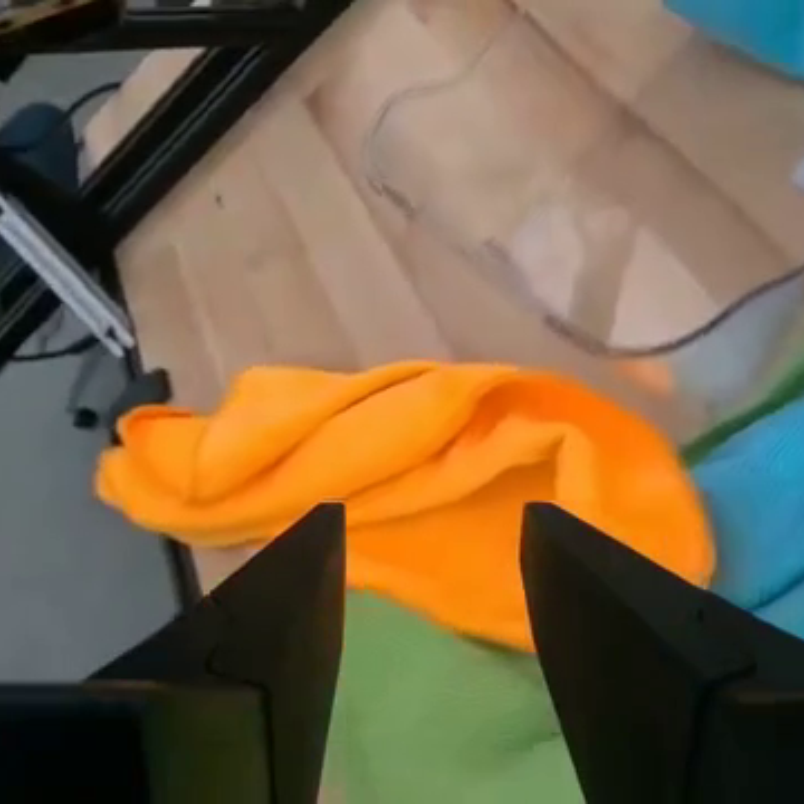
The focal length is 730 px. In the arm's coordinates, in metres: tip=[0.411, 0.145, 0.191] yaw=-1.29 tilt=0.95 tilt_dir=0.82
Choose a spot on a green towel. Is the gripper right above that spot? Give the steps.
Green towel: pixel (405, 715)
Going straight down, the gripper lands at: (732, 640)
Offset right in the picture ~ -0.101 m
Offset up in the picture ~ -0.024 m
Picture right, in the arm's axes = (cos(yaw), sin(yaw)) = (cos(-1.29), sin(-1.29)) = (0.277, -0.961)
Picture up, in the arm's axes = (-sin(yaw), cos(yaw)) = (0.961, 0.277)
Move = offset right * picture right + offset up * picture up = -0.101 * (0.277, -0.961) + (-0.024) * (0.961, 0.277) = (-0.051, 0.090) m
Goal = tip + move = (0.411, 0.145) + (-0.051, 0.090) = (0.360, 0.235) m
Length of the move = sqrt((-0.051)**2 + 0.090**2) = 0.103 m
Lined up (within 0.02 m)? 0.103 >= 0.02, so no
